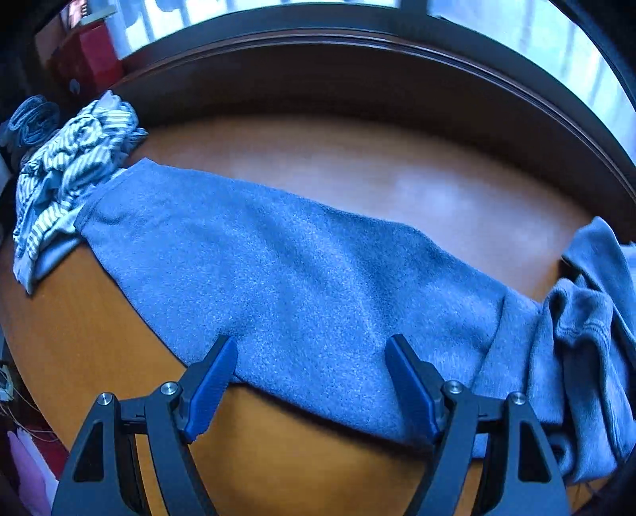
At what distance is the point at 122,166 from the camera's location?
0.723 ft

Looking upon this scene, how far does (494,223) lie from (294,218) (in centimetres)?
15.9

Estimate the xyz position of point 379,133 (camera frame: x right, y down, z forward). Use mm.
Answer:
(62, -126, 205)

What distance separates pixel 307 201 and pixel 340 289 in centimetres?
6.4

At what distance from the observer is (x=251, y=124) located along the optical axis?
22.5 centimetres

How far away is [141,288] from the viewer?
137 millimetres

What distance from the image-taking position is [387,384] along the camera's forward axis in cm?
10.1

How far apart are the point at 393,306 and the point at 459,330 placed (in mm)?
39

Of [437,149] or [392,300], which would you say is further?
[437,149]

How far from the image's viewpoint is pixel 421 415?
2.59 inches

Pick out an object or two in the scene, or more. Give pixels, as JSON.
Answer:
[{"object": "window sill", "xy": [357, 67]}, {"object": "wooden table", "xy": [99, 329]}, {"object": "red box", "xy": [90, 59]}]

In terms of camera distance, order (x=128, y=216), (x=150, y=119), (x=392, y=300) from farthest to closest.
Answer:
(x=150, y=119) > (x=128, y=216) > (x=392, y=300)

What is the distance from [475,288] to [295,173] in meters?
0.153

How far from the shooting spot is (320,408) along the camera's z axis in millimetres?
99

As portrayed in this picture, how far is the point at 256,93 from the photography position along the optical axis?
0.732 feet

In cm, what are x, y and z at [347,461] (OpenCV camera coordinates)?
(1.7, 10.1, 9.5)

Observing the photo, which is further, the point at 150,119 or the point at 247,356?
the point at 150,119

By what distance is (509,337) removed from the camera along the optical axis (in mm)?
100
